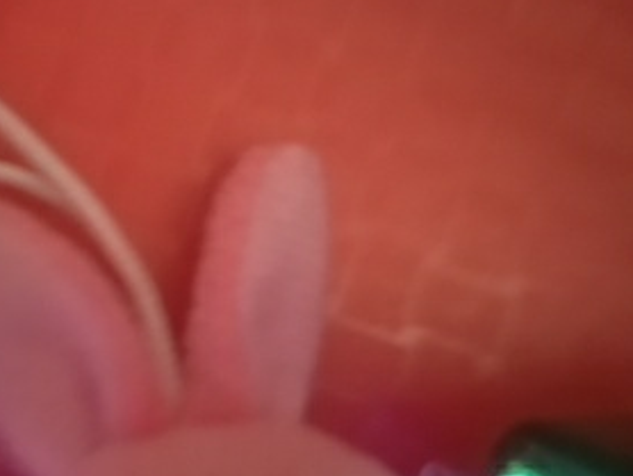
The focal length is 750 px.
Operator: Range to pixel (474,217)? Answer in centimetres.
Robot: 8.0
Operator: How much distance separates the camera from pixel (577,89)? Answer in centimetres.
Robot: 8.4
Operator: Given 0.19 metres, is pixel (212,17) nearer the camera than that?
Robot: yes
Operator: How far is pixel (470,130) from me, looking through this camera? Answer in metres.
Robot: 0.081
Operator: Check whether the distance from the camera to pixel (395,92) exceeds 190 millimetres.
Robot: no
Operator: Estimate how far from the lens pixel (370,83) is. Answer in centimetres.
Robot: 8.0
